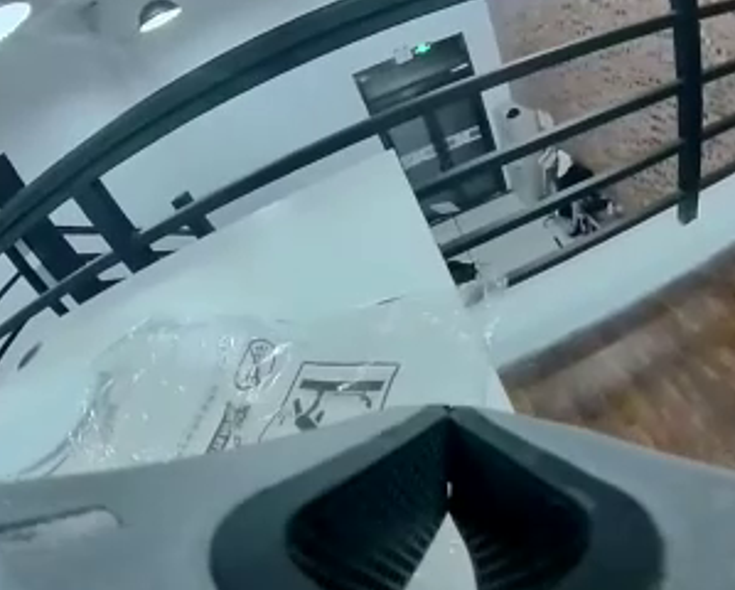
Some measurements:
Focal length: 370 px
### Which one is less deep in the scene, the bag at pixel x=217, y=384 or the point at x=301, y=232?
bag at pixel x=217, y=384

### Taking the point at x=161, y=35 as the reference, how far behind it is the point at x=468, y=141 in depth, in centimeters? Round it. Number only.
168

### Estimate how far from the lens the point at x=522, y=89 is. [centimeters] Round it. Number only.
511

### What depth does the camera see the point at x=576, y=392 at, in centimeters? Round it. Number only.
86

### Distance of the point at x=315, y=224 from the lens, in centimeters? Round it. Number only.
42

